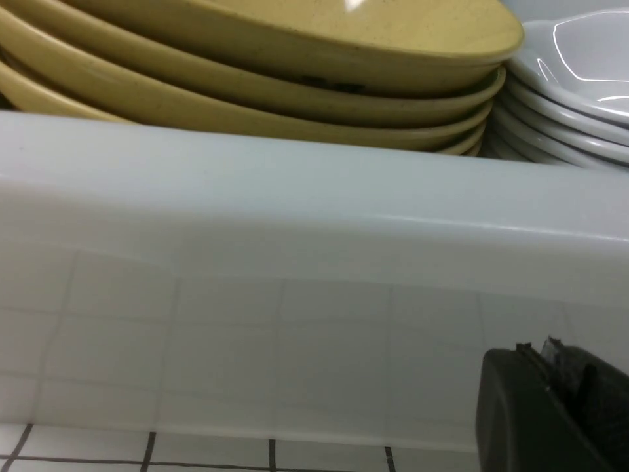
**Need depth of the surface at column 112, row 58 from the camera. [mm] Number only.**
175

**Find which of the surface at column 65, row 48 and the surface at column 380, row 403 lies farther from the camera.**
surface at column 380, row 403

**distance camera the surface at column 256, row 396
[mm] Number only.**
214

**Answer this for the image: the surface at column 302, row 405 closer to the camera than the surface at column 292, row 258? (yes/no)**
No

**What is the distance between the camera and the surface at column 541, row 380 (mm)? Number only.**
99

